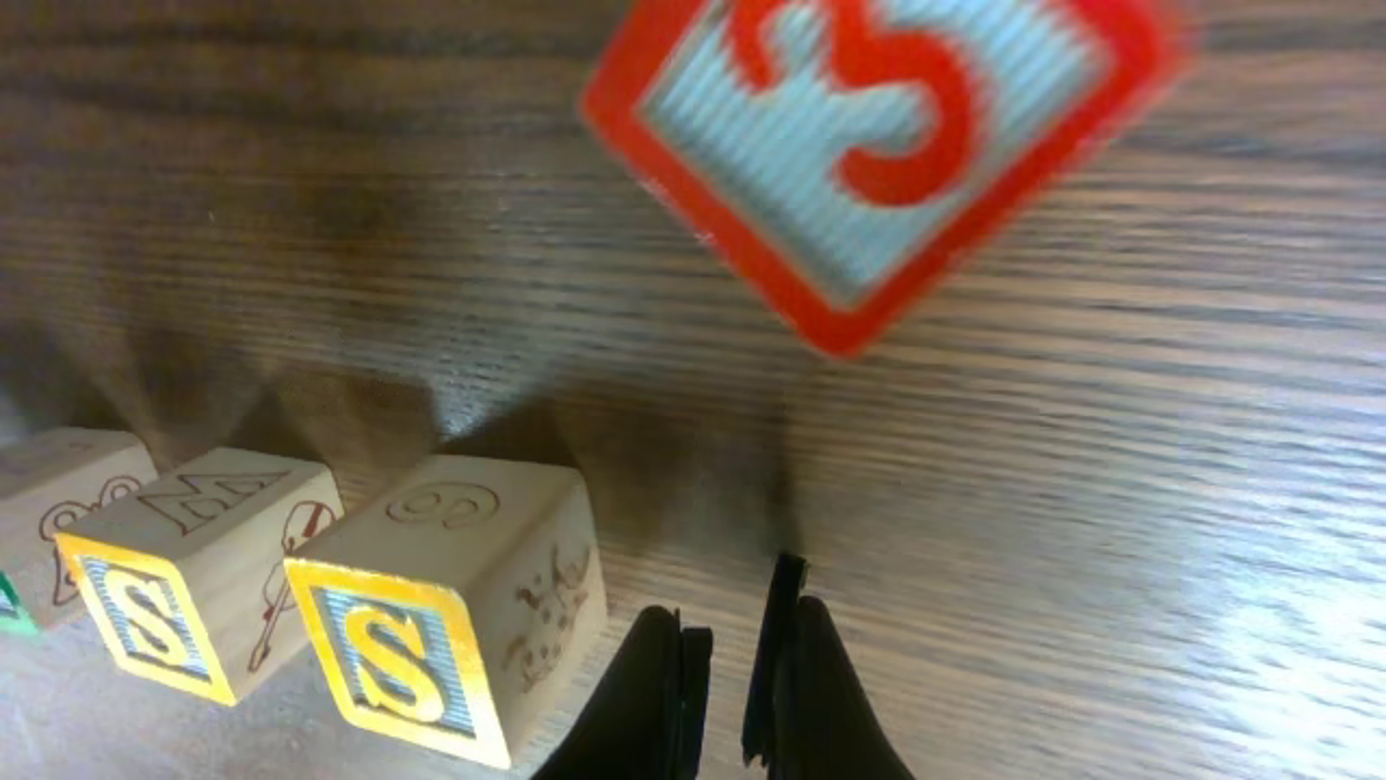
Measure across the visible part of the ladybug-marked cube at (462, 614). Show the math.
True size ≈ 4.1 cm
Endpoints: (323, 665), (598, 565)
Apparent size = √((598 - 323)² + (665 - 565)²) = 293 px
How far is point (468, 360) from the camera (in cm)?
10.9
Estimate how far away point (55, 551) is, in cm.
13.7
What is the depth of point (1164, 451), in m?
0.08
